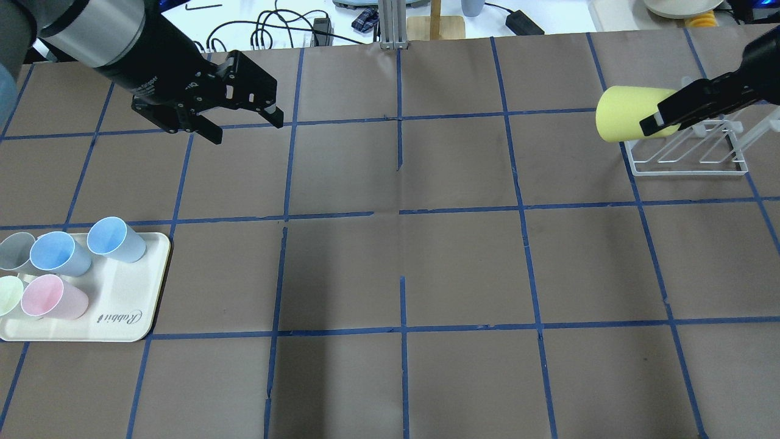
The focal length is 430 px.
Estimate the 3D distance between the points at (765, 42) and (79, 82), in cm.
135.1
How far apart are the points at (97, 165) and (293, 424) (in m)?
0.74
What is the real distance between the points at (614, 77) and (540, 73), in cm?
16.8
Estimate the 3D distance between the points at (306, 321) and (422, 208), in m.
0.32
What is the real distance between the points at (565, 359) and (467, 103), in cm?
58.3
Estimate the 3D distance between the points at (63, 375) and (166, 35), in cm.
74.0
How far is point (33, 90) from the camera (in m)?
1.08
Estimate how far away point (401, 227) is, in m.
0.87
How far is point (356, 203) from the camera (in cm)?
89.9
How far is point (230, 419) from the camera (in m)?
0.74
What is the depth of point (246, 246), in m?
0.87
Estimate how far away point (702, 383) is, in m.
0.72
